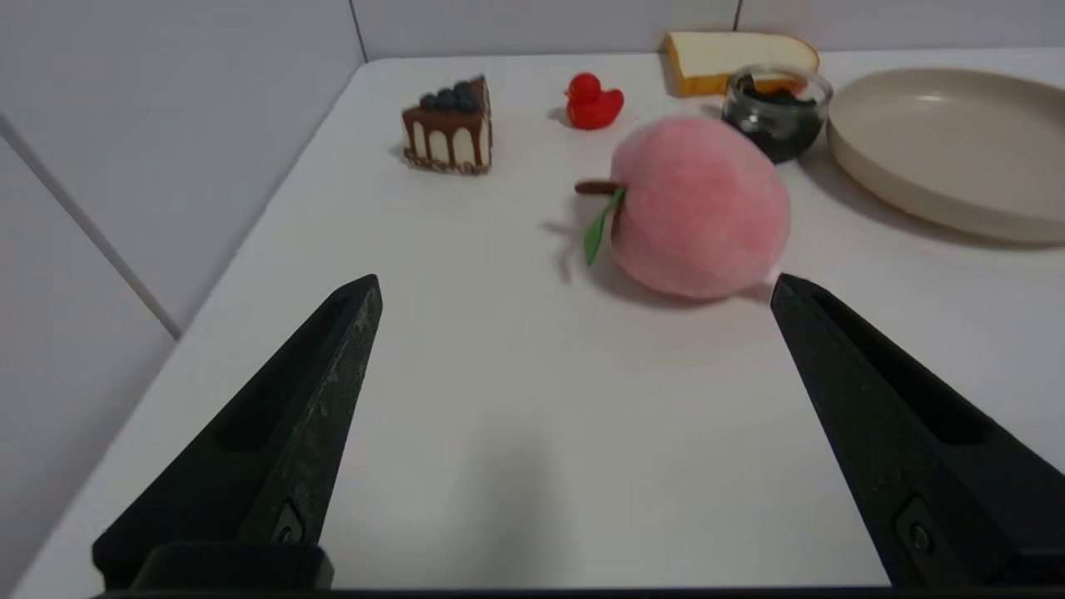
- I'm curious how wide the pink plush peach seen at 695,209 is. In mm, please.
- 103mm
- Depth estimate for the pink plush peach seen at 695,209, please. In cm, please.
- Estimated at 28.4cm.
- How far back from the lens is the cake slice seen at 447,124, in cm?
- 40.9cm or so.
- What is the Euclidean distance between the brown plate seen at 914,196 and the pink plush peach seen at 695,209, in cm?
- The distance is about 17.9cm.
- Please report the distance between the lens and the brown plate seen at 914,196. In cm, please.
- Its depth is about 35.0cm.
